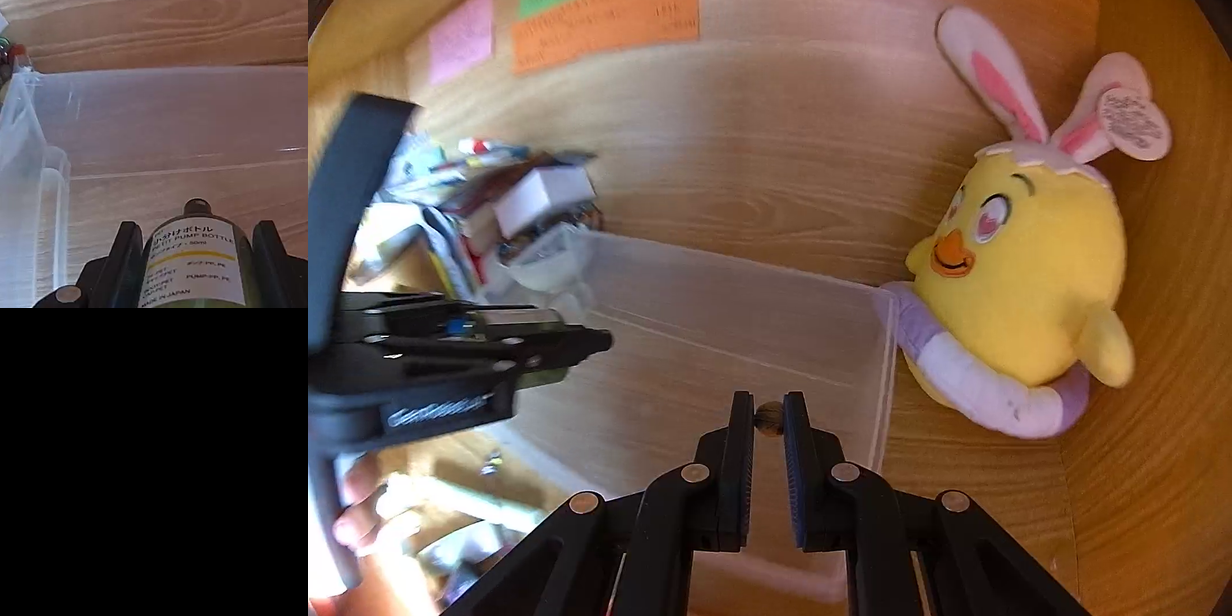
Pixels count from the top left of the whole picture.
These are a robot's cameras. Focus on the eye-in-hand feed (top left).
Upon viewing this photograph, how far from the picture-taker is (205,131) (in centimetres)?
21.5

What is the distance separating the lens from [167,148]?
22.3cm

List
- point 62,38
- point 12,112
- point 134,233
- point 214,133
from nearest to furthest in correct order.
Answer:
1. point 134,233
2. point 12,112
3. point 214,133
4. point 62,38

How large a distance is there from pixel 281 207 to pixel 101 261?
14.6cm

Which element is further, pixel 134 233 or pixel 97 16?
pixel 97 16

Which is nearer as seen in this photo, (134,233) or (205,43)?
(134,233)

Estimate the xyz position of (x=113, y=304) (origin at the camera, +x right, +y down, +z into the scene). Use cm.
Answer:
(-1.1, 3.7, 7.8)

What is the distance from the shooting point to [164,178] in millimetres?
219

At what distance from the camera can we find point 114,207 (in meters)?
0.207

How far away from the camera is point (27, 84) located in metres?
0.165

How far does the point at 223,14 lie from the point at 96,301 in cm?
23.8

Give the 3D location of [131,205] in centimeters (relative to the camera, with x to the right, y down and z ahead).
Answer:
(-1.4, 3.2, 20.8)

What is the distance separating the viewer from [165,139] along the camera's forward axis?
0.713 feet

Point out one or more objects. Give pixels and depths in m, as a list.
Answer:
- bin [198, 120]: 0.205 m

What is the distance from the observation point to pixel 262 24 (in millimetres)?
263

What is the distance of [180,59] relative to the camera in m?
0.276

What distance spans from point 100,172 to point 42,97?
68 millimetres

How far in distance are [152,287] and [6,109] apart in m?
0.111
